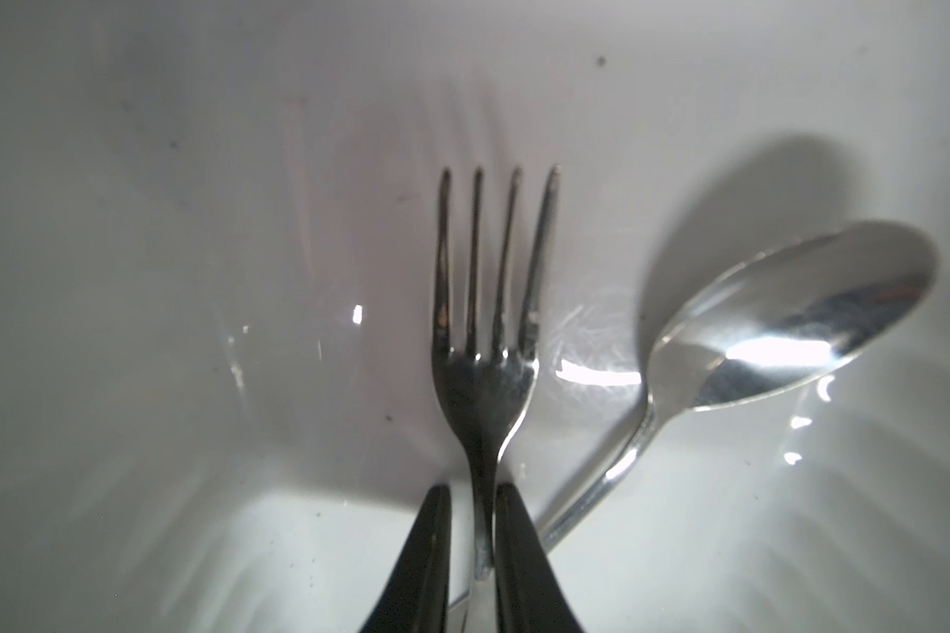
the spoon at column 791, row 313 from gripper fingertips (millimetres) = 82
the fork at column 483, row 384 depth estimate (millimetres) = 76
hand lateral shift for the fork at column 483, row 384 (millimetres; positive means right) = 4
